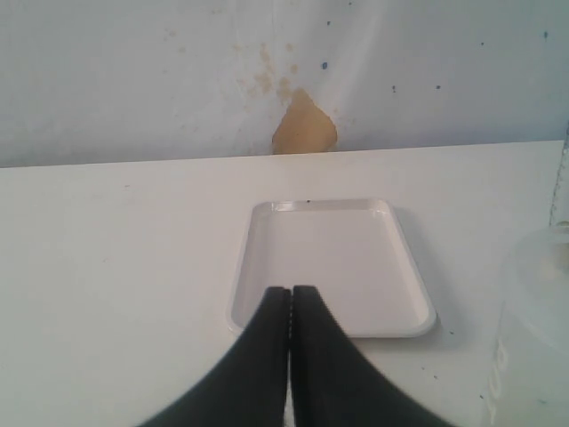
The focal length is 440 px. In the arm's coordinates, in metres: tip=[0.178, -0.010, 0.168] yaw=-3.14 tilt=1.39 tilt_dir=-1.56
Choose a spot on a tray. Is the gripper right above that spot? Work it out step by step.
Tray: at (333, 253)
Going straight down, the gripper lands: below the picture
Offset right in the picture ≈ 0.043 m
Offset up in the picture ≈ 0.282 m
Picture right, in the arm's axes = (cos(yaw), sin(yaw)) = (cos(-3.14), sin(-3.14)) = (-1.000, -0.002)
Picture up, in the arm's axes = (-sin(yaw), cos(yaw)) = (0.002, -1.000)
Move = offset right × picture right + offset up × picture up = 0.043 × (-1.000, -0.002) + 0.282 × (0.002, -1.000) = (-0.042, -0.282) m
Goal = tip + move = (0.178, -0.010) + (-0.042, -0.282) = (0.136, -0.292) m
Length of the move = √((-0.042)² + (-0.282)²) = 0.285 m
Lined up (within 0.02 m)? 0.285 ≥ 0.02, so no
